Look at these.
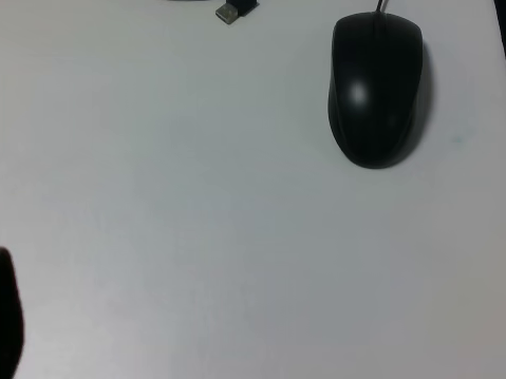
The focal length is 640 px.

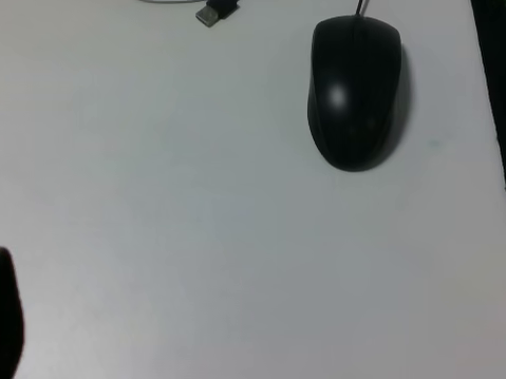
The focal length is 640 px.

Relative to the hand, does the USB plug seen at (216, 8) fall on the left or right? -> The USB plug seen at (216, 8)? left.
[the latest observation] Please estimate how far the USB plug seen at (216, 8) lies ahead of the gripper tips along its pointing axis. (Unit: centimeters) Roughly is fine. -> 35 centimetres in the pointing direction.
